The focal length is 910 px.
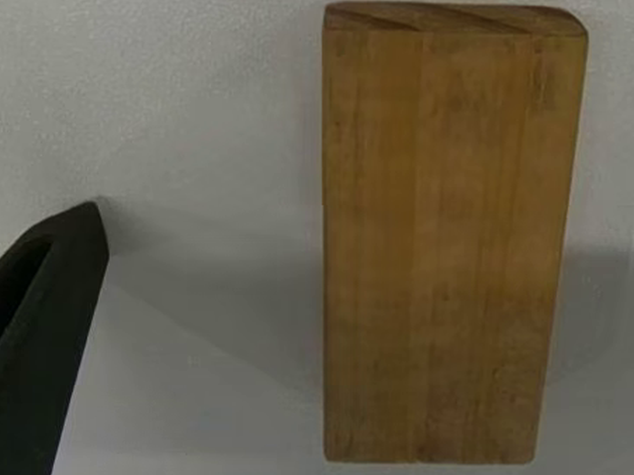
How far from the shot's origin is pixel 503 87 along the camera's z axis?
125mm

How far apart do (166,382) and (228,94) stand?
57mm

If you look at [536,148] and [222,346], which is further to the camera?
[222,346]

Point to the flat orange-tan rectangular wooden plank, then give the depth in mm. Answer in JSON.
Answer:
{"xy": [456, 235], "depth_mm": 134}

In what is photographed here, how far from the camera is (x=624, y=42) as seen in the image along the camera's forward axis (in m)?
0.147

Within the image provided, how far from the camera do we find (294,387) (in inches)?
6.76

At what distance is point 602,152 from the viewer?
0.154m

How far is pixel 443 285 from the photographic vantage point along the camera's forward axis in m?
0.138

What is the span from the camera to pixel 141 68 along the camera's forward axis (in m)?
0.148

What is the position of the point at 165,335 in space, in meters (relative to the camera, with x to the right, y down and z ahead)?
(-0.027, 0.018, 0.167)

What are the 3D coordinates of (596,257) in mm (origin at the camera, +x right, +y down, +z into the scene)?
(51, 4, 162)

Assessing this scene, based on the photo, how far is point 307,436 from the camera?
17.6 cm

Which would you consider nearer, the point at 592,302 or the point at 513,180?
the point at 513,180

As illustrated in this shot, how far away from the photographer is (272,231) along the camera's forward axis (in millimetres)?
159

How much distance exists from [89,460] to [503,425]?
0.082m

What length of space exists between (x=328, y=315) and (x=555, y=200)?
3.9 cm

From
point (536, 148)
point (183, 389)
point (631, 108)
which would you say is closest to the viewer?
point (536, 148)

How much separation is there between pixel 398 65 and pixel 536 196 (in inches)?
1.12
